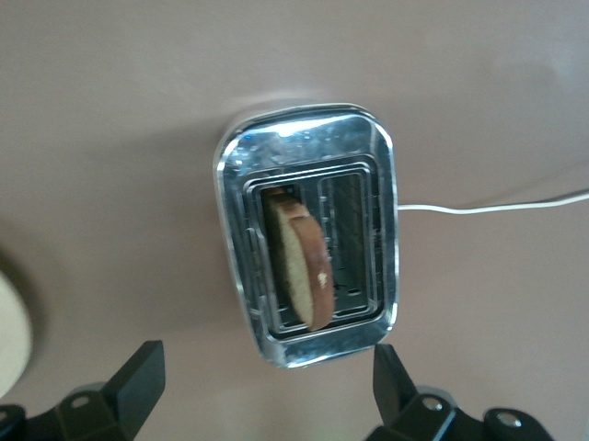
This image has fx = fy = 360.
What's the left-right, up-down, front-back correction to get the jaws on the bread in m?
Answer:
0.015 m to the right, 0.012 m up, 0.114 m forward.
